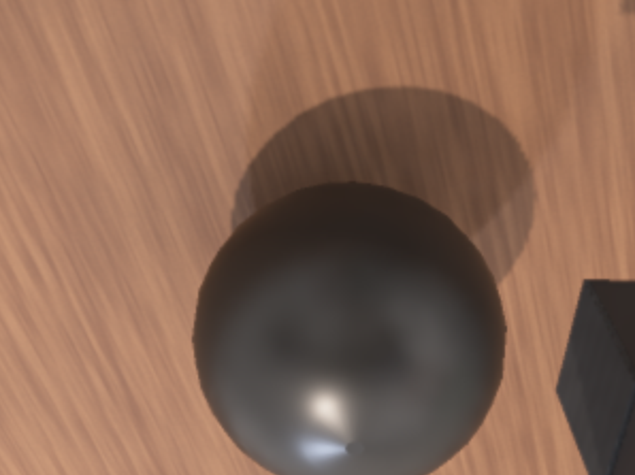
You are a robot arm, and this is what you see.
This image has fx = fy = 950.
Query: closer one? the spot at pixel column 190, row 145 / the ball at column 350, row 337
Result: the ball at column 350, row 337
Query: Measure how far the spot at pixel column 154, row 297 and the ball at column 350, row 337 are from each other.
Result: roughly 72 mm
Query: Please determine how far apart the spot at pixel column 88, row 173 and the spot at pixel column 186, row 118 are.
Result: roughly 24 mm
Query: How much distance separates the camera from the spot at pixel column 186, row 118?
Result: roughly 186 mm
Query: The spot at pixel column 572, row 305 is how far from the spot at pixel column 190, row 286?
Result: roughly 84 mm
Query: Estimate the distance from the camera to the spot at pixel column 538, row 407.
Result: roughly 229 mm
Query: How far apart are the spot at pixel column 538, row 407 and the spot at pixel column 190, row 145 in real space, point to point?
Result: roughly 105 mm
